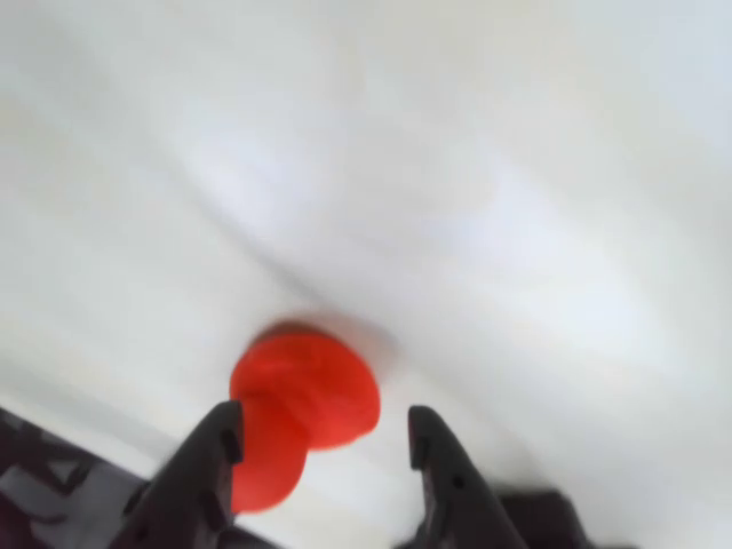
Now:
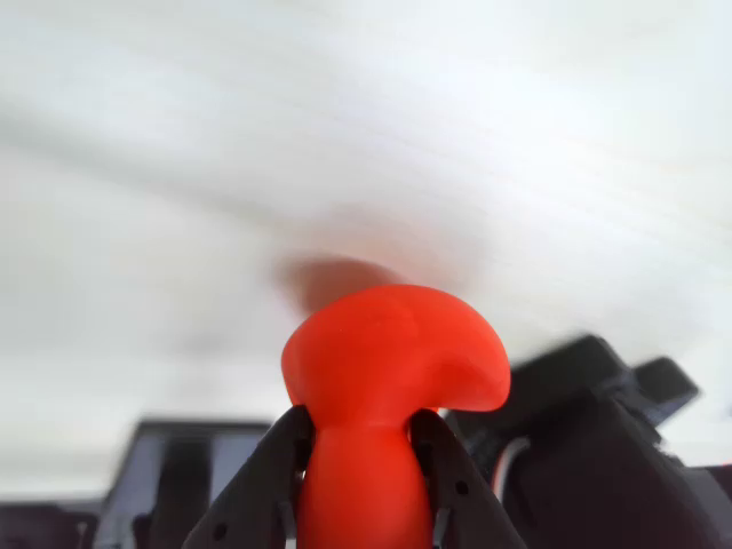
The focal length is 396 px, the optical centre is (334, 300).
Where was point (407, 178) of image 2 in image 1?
[421, 333]
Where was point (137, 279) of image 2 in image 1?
[223, 352]
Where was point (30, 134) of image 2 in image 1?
[197, 256]
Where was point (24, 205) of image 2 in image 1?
[178, 291]
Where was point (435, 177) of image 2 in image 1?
[442, 337]
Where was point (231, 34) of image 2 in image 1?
[322, 229]
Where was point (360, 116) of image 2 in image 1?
[392, 286]
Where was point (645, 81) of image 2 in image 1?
[623, 307]
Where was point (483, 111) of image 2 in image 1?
[481, 302]
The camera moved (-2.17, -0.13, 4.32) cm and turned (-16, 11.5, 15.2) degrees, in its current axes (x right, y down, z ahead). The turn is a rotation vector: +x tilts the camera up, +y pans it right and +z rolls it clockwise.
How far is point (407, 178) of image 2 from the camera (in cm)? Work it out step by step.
Match in image 1: (421, 333)
Lens distortion: small
Corrected for the turn = (421, 333) rotated by (16, -11.5, -15.2) degrees = (332, 209)
Shift in x = 332 - 407 = -75 px
Pixels from centre = 332 - 334 = -2 px
Depth = (focal length · move right - pixels from centre · move ahead) / shift = (396 · (-2.17) - (-2) · 4.32) / (-75) = (-859.32 - (-8.64)) / (-75) = -850.68 / (-75) = 11.3 cm
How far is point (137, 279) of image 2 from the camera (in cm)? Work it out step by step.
Match in image 1: (223, 352)
Lens distortion: small
Corrected for the turn = (223, 352) rotated by (16, -11.5, -15.2) degrees = (137, 282)
Shift in y = 282 - 279 = 3 px, too small to triangulate
Estimated depth ≈ 11.5 cm
